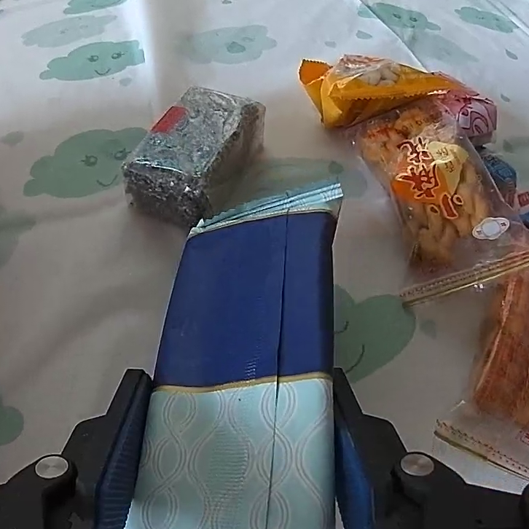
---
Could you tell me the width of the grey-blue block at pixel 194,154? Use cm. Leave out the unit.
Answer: 4.0
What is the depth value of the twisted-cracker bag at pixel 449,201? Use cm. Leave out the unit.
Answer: 15.6
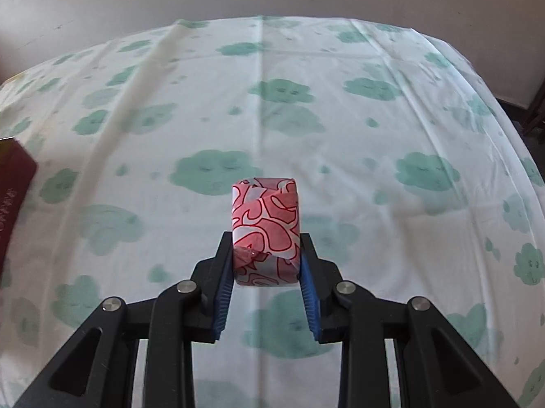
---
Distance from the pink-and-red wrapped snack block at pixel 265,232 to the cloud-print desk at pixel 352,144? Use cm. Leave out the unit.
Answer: 14.1
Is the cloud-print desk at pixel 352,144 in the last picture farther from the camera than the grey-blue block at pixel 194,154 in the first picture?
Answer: yep
